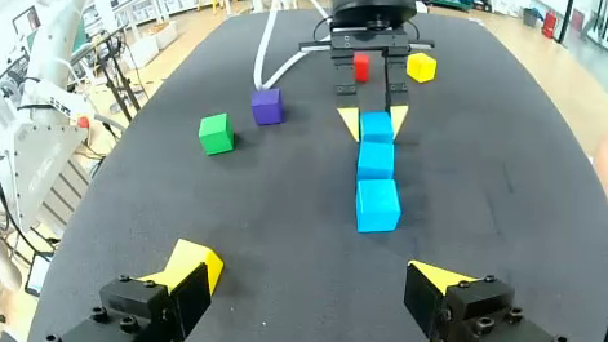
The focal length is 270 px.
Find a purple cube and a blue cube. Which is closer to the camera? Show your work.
Purple cube: at (266, 101), depth ≈ 28.9 cm
Blue cube: at (378, 204), depth ≈ 19.5 cm
Compare the depths: 19.5 < 28.9
Closer to the camera: blue cube
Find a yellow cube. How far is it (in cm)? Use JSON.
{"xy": [421, 66], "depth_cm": 33.6}
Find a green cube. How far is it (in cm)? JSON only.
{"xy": [214, 128], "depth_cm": 26.5}
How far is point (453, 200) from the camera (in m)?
0.23
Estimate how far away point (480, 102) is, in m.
0.32
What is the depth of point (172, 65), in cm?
227.1
